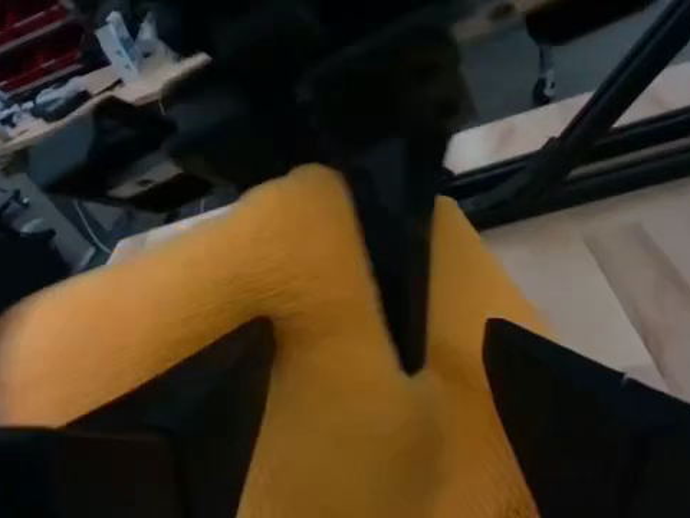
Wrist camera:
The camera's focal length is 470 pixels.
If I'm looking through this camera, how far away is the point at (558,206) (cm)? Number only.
41.0
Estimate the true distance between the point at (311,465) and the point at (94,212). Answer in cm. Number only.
272.5
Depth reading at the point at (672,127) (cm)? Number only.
40.9
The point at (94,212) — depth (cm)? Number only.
246.4
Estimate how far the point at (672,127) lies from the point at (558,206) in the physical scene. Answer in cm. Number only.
12.3
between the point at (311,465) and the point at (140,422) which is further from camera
point at (311,465)
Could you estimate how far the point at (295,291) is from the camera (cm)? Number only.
10.6
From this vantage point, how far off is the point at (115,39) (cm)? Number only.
169.9
